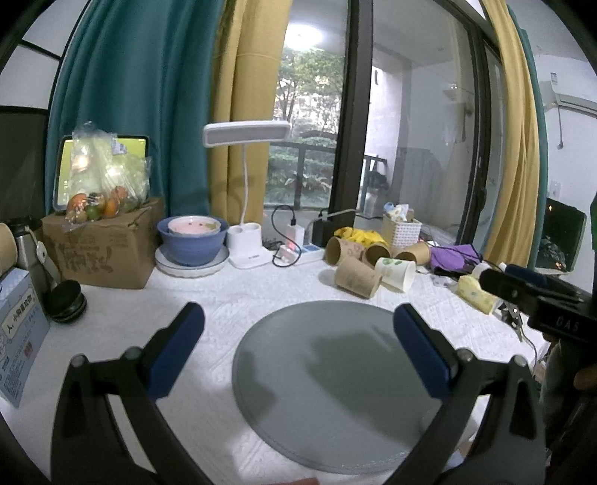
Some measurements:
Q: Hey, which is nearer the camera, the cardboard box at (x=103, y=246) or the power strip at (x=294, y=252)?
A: The cardboard box.
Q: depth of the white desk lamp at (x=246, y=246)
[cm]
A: 54.3 centimeters.
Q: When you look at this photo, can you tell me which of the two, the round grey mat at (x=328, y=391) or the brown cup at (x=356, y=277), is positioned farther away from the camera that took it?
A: The brown cup.
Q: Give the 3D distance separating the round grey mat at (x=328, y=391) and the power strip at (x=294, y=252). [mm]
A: 377 millimeters.
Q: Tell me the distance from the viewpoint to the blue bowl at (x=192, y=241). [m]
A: 0.415 meters.
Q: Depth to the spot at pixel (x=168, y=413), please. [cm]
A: 16.4 centimeters.
